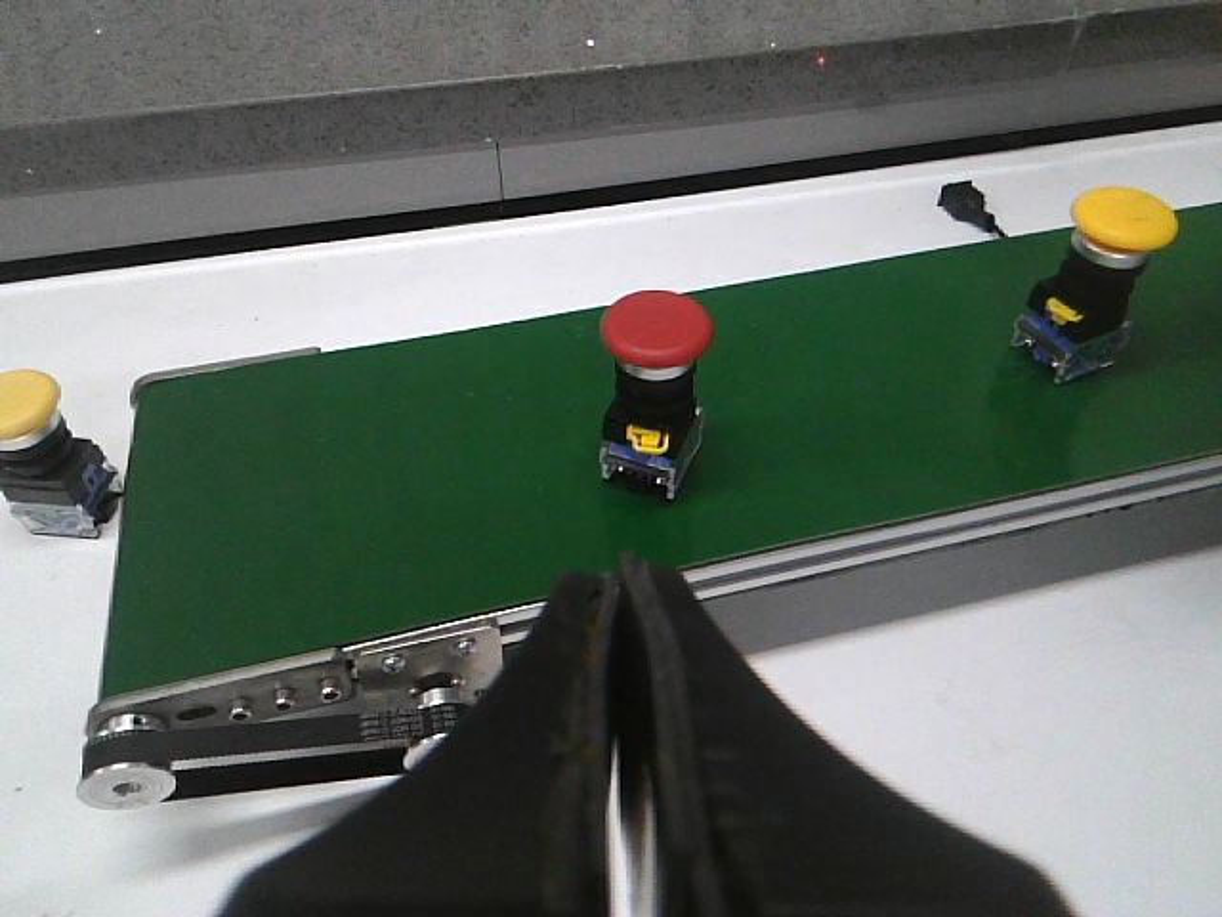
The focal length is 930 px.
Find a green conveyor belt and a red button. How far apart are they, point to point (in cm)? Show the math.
Green conveyor belt: at (350, 495), depth ≈ 36.1 cm
Red button: at (655, 329), depth ≈ 31.0 cm
Difference across the image ≈ 13.0 cm
Depth difference = 36.1 - 31.0 = 5.1 cm
Distance = √(difference across the image² + depth difference²) = √(13.0² + 5.1²) = 14.0 cm
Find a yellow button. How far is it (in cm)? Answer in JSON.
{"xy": [1117, 218], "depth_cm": 35.6}
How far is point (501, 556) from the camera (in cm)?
34.1
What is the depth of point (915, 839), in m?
0.062
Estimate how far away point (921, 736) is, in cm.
36.5
